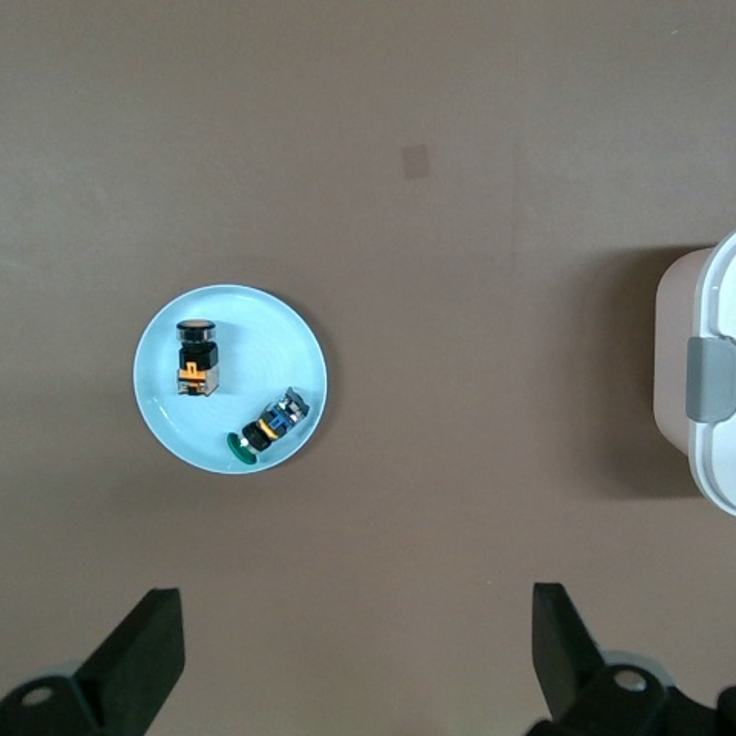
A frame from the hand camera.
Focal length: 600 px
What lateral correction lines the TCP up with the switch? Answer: left: 17.8 cm
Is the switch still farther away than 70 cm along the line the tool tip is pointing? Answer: no
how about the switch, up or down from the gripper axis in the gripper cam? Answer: up
